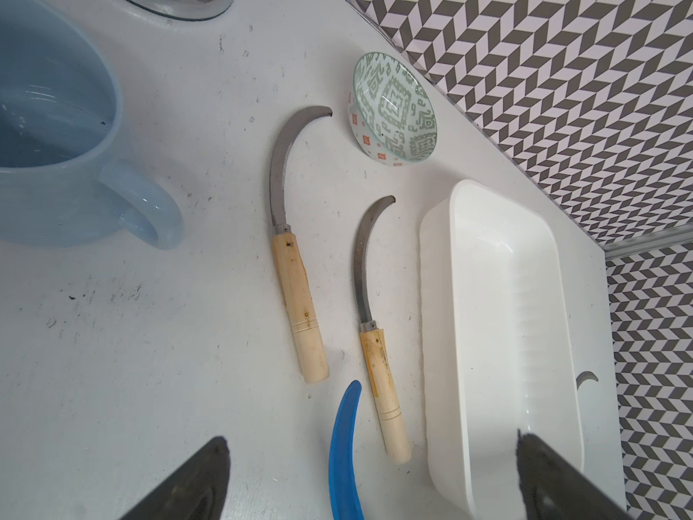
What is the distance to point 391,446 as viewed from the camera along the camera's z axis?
28.9 cm

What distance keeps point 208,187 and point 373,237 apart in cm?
18.1

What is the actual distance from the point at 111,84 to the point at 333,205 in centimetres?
20.6

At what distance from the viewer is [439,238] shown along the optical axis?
34.0cm

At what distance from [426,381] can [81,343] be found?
317mm

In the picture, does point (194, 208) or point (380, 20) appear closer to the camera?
point (194, 208)

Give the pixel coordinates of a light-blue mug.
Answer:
[8, 126]

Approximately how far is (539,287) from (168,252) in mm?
507

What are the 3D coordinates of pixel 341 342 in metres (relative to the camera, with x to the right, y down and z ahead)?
(-0.004, 0.083, 0.301)

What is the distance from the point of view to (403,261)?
1.208ft

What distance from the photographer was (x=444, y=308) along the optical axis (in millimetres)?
316

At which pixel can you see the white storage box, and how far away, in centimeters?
(503,337), 44.6 centimeters

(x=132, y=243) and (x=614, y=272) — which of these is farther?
(x=614, y=272)

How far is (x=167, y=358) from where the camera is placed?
0.732 ft

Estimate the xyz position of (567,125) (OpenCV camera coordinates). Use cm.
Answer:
(39.8, -22.6, 52.1)

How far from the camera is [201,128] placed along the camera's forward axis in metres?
0.28

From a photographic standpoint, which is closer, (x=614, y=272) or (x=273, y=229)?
(x=273, y=229)

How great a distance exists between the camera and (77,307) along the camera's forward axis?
0.20 meters

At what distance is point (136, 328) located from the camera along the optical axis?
21.8 centimetres
